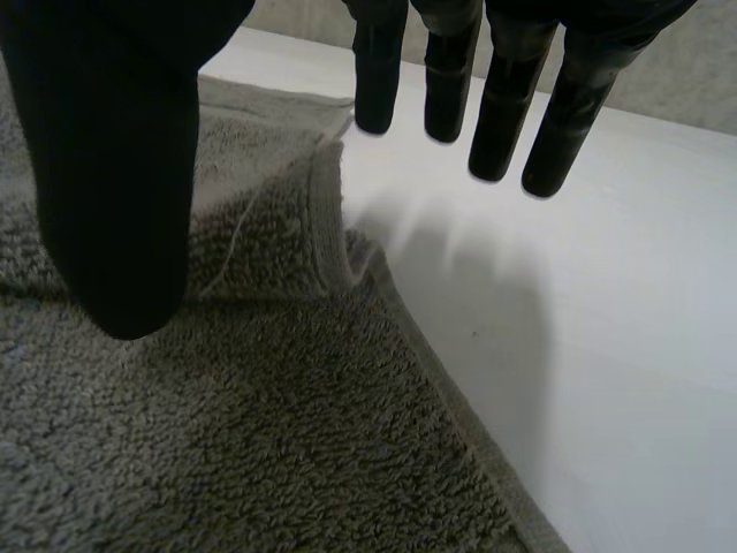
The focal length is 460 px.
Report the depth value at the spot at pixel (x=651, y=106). 23.0in
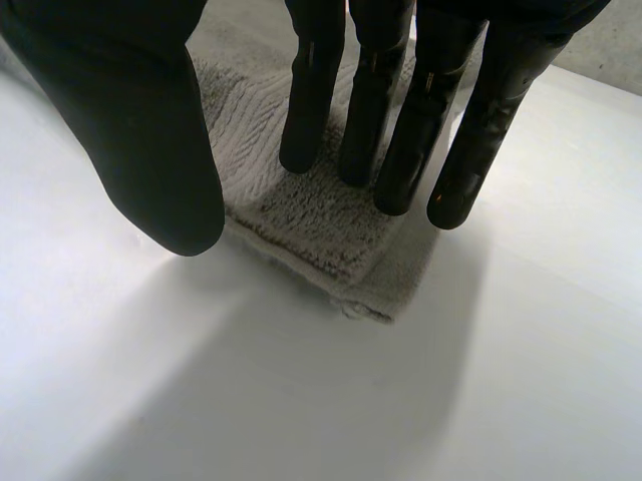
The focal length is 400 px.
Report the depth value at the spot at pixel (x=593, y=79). 22.2in
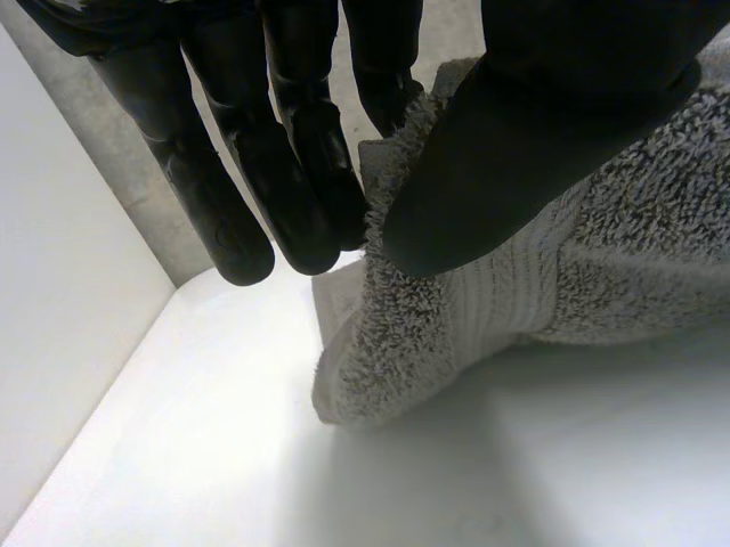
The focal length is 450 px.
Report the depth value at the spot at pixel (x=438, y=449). 8.3in
